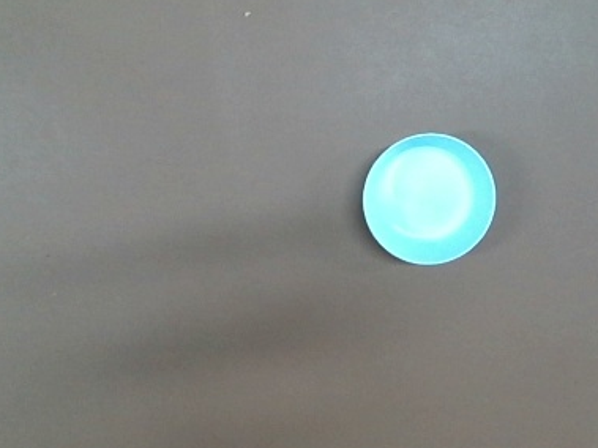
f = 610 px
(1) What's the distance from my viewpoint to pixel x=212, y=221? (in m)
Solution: Roughly 0.616 metres
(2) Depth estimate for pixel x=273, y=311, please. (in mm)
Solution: Roughly 622 millimetres
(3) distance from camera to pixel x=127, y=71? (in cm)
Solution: Roughly 60.3 centimetres
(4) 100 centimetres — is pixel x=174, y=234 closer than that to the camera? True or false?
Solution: True
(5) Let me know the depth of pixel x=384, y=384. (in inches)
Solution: Roughly 24.4 inches
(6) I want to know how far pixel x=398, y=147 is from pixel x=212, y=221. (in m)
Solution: Roughly 0.198 metres
